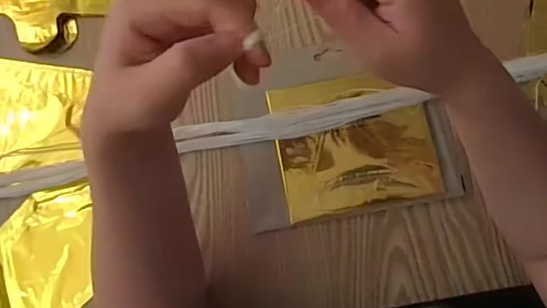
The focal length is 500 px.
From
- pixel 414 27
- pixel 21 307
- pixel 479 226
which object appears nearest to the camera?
pixel 414 27

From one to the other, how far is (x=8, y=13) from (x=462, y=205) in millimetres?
469

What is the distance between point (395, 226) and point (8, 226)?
1.196 feet

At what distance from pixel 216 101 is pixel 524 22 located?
0.972 feet

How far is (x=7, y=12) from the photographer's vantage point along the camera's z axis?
20.29 inches

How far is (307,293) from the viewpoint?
0.449 meters

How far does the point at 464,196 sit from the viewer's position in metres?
0.437

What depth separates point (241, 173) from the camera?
47.0cm

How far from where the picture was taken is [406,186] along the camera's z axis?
1.454 ft

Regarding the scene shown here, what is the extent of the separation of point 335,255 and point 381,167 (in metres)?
0.090

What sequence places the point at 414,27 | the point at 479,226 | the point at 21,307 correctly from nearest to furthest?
the point at 414,27, the point at 479,226, the point at 21,307

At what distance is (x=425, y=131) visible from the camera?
439mm

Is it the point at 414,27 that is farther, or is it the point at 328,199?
the point at 328,199

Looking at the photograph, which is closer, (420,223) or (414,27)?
(414,27)

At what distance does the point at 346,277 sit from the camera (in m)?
0.446

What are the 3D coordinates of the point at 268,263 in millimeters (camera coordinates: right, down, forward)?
(-3, 100, 456)

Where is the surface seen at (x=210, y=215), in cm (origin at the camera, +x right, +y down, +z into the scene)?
(-5.7, 5.8, 47.2)

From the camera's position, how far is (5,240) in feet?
1.629

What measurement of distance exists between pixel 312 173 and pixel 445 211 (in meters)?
0.127

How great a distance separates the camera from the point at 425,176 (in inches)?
17.33

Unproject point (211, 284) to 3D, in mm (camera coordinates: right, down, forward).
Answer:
(-55, 118, 456)

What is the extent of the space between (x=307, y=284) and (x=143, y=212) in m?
0.193
